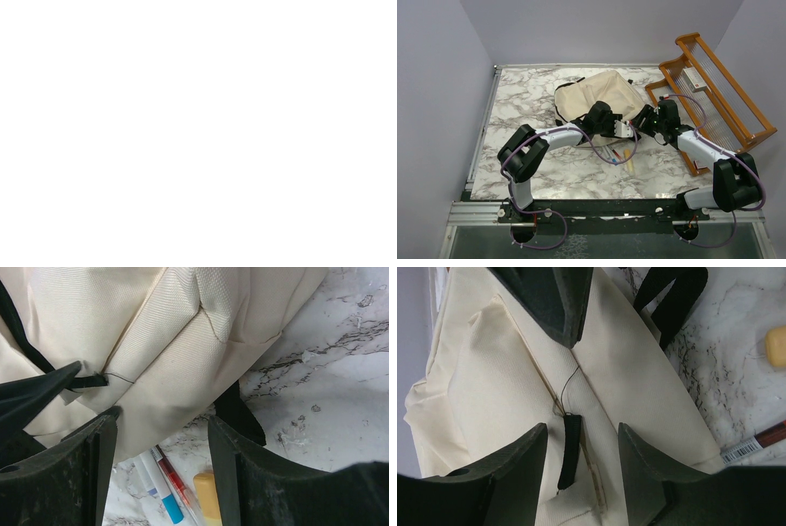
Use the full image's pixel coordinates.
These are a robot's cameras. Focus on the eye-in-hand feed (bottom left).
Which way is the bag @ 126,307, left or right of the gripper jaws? My answer: left.
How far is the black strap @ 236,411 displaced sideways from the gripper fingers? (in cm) It comes to 5.8cm to the right.
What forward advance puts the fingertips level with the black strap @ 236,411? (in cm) Something like 3.4cm.
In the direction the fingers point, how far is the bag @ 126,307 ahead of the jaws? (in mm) Something like 54mm.
